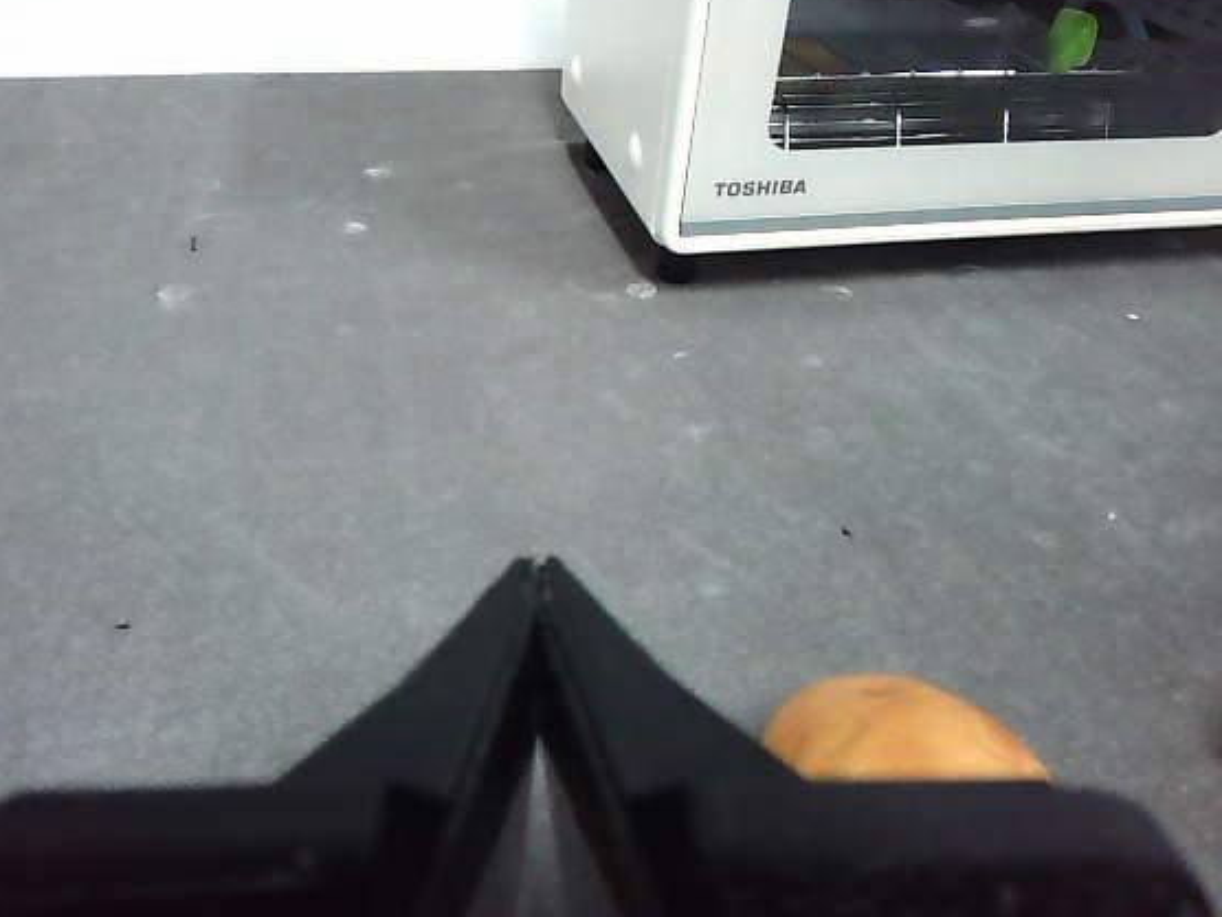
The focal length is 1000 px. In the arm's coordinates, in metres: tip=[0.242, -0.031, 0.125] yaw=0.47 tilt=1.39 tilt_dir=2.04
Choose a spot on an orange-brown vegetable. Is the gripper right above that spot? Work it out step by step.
Orange-brown vegetable: at (904, 731)
Where the gripper would land: below the image
Offset right in the image ≈ 0.070 m
Offset up in the image ≈ 0.038 m
Image right, in the arm's axes = (cos(yaw), sin(yaw)) = (cos(0.47), sin(0.47)) = (0.892, 0.453)
Image up, in the arm's axes = (-sin(yaw), cos(yaw)) = (-0.453, 0.892)
Move = offset right × image right + offset up × image up = 0.070 × (0.892, 0.453) + 0.038 × (-0.453, 0.892) = (0.045, 0.066) m
New position = tip + move = (0.242, -0.031) + (0.045, 0.066) = (0.287, 0.035) m
Length of the move = √(0.045² + 0.066²) = 0.080 m
Lined up (within 0.02 m)? 0.080 ≥ 0.02, so no
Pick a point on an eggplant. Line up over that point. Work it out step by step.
Eggplant: at (1071, 38)
Where the gripper would land: below the image
Offset right in the image ≈ 0.221 m
Offset up in the image ≈ 0.344 m
Image right, in the arm's axes = (cos(yaw), sin(yaw)) = (cos(0.47), sin(0.47)) = (0.892, 0.453)
Image up, in the arm's axes = (-sin(yaw), cos(yaw)) = (-0.453, 0.892)
Move = offset right × image right + offset up × image up = 0.221 × (0.892, 0.453) + 0.344 × (-0.453, 0.892) = (0.041, 0.407) m
New position = tip + move = (0.242, -0.031) + (0.041, 0.407) = (0.283, 0.376) m
Length of the move = √(0.041² + 0.407²) = 0.409 m
Lined up before the move (within 0.02 m)? 0.409 ≥ 0.02, so no
